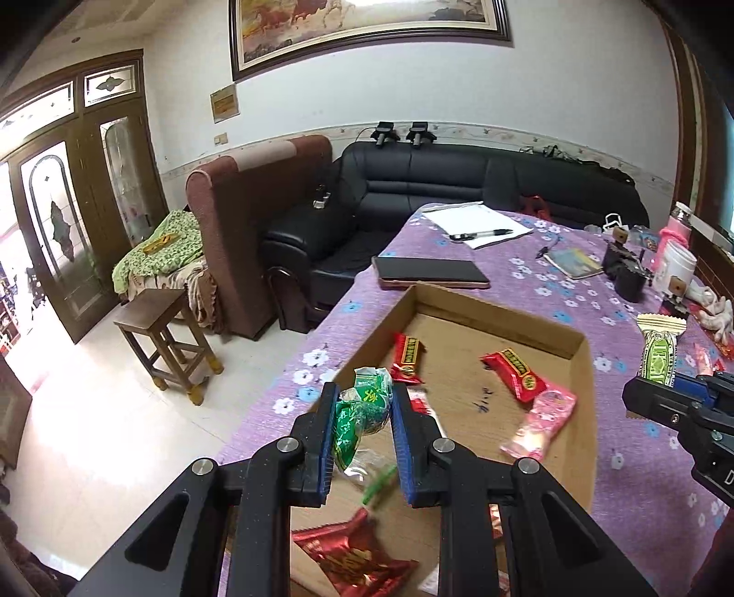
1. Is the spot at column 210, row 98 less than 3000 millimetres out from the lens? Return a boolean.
True
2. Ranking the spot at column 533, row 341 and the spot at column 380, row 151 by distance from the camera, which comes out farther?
spot at column 380, row 151
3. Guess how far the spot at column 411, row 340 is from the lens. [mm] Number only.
262
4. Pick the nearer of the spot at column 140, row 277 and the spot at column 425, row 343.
spot at column 425, row 343
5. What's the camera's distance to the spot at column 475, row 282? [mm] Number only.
358
